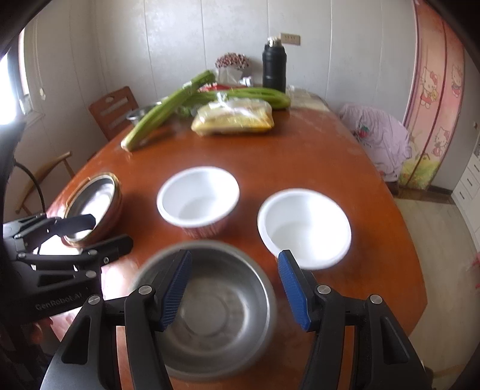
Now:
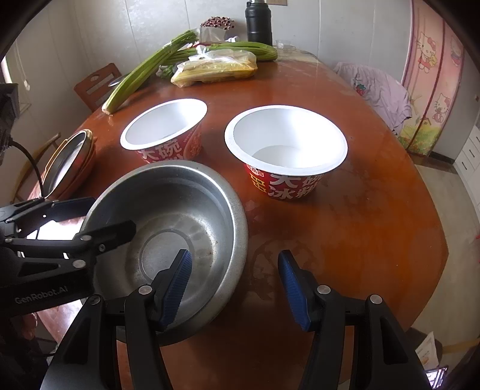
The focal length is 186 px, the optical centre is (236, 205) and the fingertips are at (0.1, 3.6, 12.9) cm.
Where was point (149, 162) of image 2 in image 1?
[189, 237]
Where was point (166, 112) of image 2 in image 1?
[197, 180]
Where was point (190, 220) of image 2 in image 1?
[225, 287]
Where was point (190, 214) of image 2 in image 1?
[225, 282]
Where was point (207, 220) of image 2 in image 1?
[240, 289]
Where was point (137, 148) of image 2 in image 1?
[177, 223]
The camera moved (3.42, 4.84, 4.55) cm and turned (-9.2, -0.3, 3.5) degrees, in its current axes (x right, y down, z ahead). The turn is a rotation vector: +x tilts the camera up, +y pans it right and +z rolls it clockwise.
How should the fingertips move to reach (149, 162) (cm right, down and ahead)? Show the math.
Same point in image 1: (189, 237)
Lens distortion: too large to triangulate
Estimated depth: about 19.0 cm
Right of the camera: about -9.9 cm
Down from the camera: about -4.9 cm
From the fingertips = (right, down, depth) - fingertips = (-9.9, -4.9, 19.0) - (0.1, 3.6, 12.9) = (-10.0, -8.5, 6.1) cm
Is that point where the fingertips would close? no
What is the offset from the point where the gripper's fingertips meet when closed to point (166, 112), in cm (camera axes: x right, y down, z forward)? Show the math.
Same point in image 1: (197, 180)
Lens distortion: too large to triangulate
Estimated depth: about 21.8 cm
Right of the camera: about -9.6 cm
Down from the camera: about -12.7 cm
From the fingertips = (right, down, depth) - fingertips = (-9.6, -12.7, 21.8) - (0.1, 3.6, 12.9) = (-9.7, -16.3, 8.9) cm
Is that point where the fingertips would close? no
